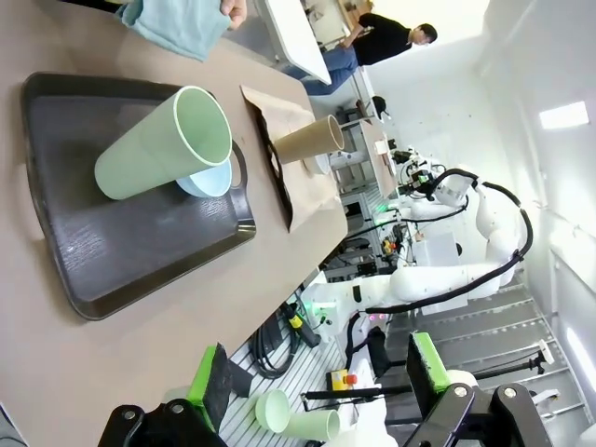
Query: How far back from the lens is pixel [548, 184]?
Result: 12.4 feet
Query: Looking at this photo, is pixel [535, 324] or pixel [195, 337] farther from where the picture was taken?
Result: pixel [535, 324]
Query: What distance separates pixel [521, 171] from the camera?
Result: 14.3 feet
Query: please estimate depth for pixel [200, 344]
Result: 1.5 feet
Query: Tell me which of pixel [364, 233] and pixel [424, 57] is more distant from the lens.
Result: pixel [424, 57]
